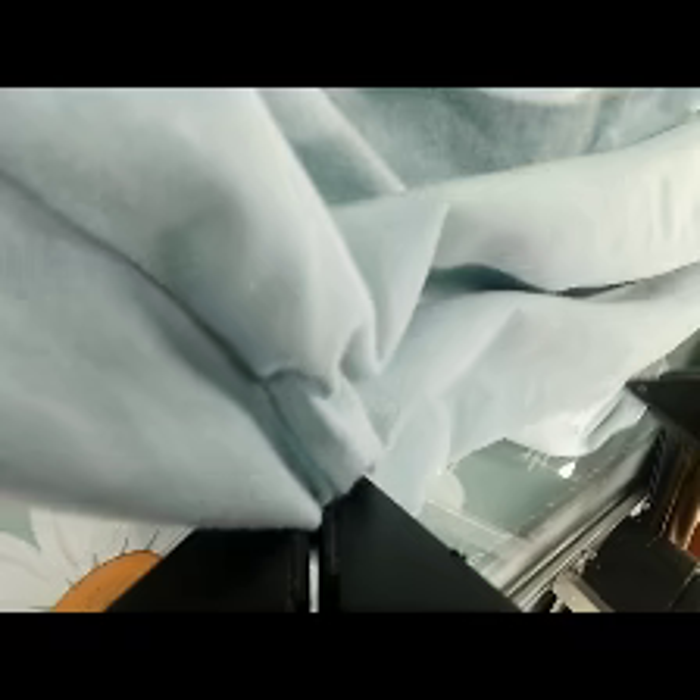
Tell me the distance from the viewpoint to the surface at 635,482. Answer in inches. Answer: 26.7 inches
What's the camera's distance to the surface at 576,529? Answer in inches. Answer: 23.6 inches
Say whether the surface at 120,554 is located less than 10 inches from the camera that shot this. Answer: Yep
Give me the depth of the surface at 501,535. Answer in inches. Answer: 17.7 inches
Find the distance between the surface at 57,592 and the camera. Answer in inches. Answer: 7.2 inches
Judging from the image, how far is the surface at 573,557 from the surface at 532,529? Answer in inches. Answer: 6.4 inches
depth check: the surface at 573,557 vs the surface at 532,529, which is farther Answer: The surface at 573,557
